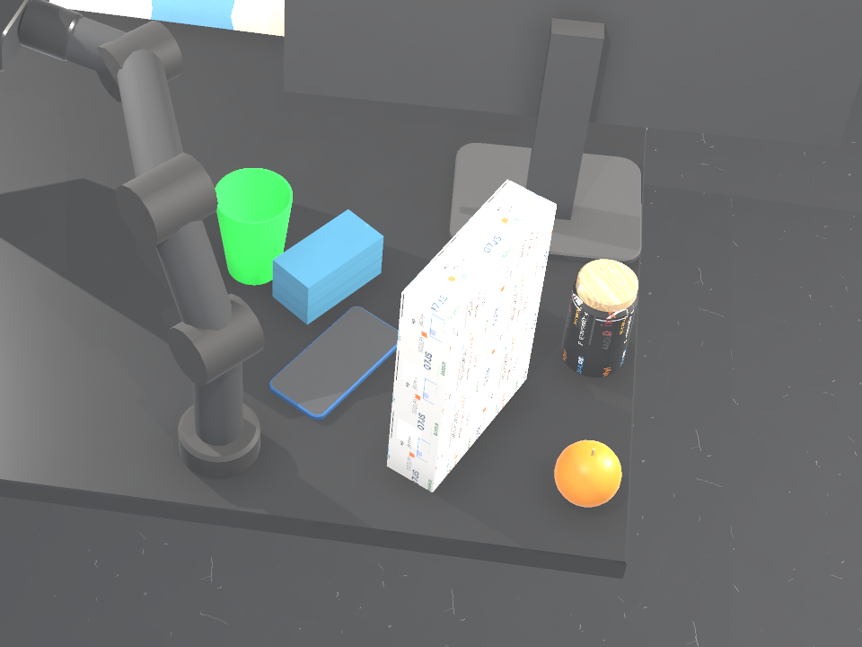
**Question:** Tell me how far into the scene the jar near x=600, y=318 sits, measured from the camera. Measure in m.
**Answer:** 1.83 metres.

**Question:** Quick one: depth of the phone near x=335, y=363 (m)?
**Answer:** 1.89 metres.

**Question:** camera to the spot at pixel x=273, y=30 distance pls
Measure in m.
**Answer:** 2.23 metres.

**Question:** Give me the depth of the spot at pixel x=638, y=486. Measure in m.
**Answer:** 2.64 metres.

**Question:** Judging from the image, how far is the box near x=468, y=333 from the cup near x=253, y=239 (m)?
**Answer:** 0.34 metres.

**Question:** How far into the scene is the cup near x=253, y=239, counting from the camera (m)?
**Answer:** 1.89 metres.

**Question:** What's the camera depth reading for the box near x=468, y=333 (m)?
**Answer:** 1.65 metres.

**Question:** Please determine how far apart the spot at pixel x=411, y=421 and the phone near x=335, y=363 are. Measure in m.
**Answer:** 0.18 metres.

